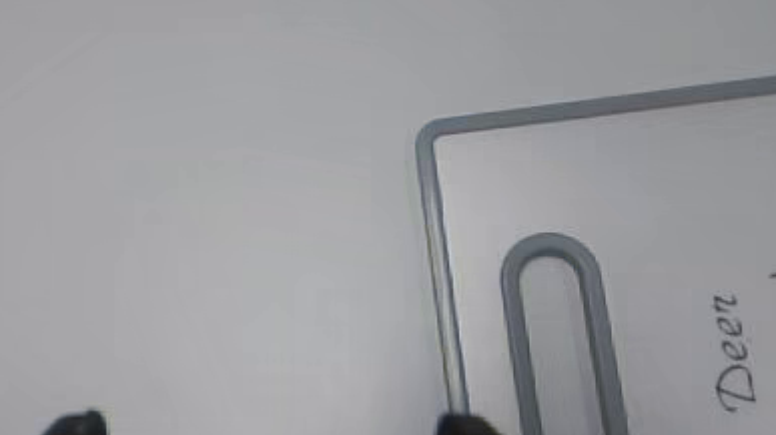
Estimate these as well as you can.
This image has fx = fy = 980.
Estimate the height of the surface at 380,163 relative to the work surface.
It's 0 in up.

